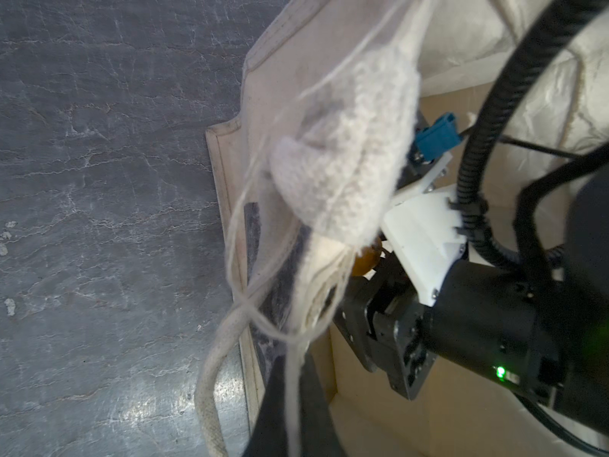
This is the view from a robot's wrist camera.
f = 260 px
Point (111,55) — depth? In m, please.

Approx. 0.257 m.

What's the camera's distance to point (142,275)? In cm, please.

Approx. 25.3 cm.

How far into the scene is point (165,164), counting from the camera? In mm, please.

Approx. 270 mm.

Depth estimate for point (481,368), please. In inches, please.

Approx. 5.3 in.

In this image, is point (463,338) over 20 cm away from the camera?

No.

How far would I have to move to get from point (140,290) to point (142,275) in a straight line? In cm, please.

Approx. 1.5 cm.

